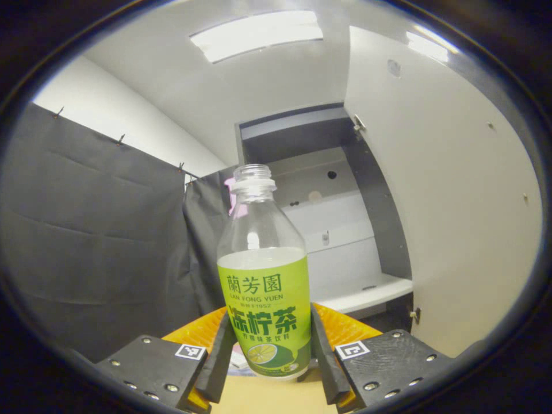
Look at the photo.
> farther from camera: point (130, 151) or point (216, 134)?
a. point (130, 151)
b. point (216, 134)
b. point (216, 134)
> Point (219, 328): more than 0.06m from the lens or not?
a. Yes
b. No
a. Yes
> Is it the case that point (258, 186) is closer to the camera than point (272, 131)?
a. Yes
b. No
a. Yes
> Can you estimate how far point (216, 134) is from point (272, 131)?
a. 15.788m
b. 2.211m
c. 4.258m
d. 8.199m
b. 2.211m
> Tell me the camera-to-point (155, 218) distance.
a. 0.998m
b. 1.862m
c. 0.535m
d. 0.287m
a. 0.998m
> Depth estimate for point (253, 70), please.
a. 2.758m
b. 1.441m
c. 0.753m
b. 1.441m
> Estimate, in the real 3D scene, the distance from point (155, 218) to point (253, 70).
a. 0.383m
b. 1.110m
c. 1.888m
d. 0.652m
c. 1.888m
